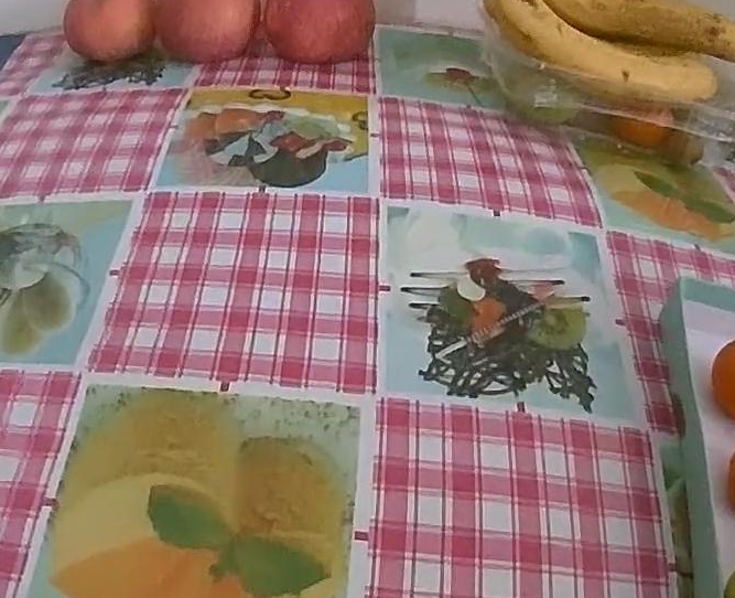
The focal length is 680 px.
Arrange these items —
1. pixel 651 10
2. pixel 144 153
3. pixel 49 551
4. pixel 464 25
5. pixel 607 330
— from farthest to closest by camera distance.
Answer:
pixel 464 25, pixel 651 10, pixel 144 153, pixel 607 330, pixel 49 551

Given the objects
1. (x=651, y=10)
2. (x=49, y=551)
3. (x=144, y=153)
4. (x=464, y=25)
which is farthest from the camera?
(x=464, y=25)

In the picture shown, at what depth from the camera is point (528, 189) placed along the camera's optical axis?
37.5 centimetres

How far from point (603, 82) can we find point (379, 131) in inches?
5.59

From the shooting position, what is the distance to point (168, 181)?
358 millimetres

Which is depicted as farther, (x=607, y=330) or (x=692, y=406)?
(x=607, y=330)

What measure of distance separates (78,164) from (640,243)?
1.037 ft

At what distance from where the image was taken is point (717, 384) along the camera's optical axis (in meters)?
0.281

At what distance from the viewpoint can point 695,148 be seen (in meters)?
0.422

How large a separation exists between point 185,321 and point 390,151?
16.5 centimetres

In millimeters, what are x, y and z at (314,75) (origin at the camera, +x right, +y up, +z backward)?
(-29, 160, -465)

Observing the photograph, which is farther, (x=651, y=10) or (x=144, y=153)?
(x=651, y=10)

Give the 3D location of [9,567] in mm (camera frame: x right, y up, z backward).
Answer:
(-128, -93, -203)

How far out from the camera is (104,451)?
0.792 feet

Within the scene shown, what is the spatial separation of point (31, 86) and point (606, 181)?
0.392 meters

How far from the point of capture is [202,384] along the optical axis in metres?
0.267

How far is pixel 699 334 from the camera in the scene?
1.045 ft

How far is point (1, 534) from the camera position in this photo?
21.2cm

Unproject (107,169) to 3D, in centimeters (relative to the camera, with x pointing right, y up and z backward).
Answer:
(-14.2, 8.0, -36.5)

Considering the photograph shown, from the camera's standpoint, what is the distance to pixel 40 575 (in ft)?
0.665

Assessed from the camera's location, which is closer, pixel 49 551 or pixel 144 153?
pixel 49 551

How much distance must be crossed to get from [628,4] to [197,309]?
34.8cm

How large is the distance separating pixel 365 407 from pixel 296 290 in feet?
0.228
